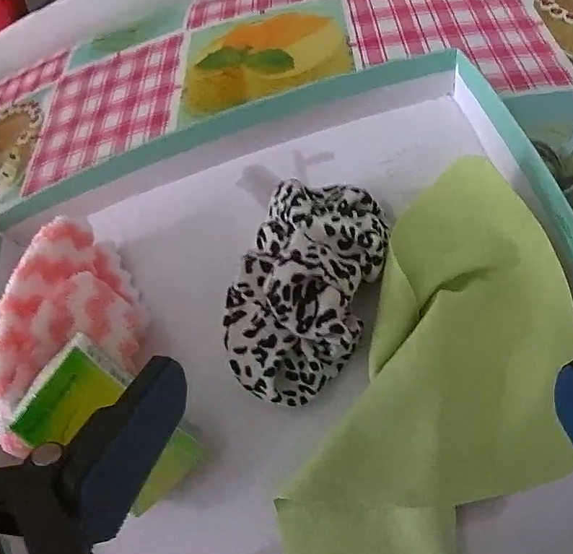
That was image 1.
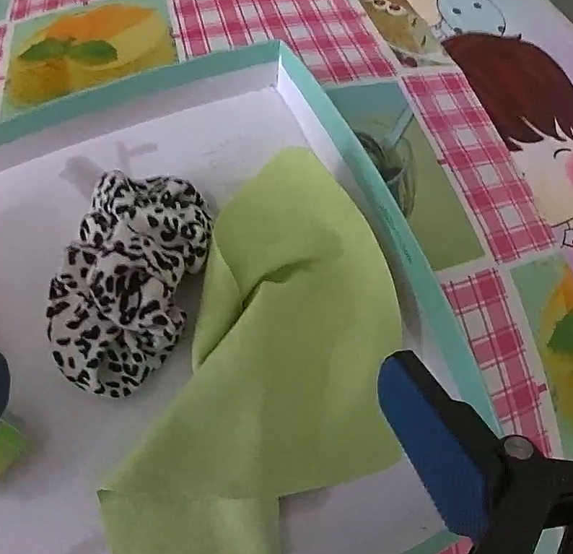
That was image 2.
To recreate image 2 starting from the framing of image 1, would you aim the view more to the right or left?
Right
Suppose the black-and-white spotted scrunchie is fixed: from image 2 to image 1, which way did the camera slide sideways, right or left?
Left
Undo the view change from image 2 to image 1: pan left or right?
Right
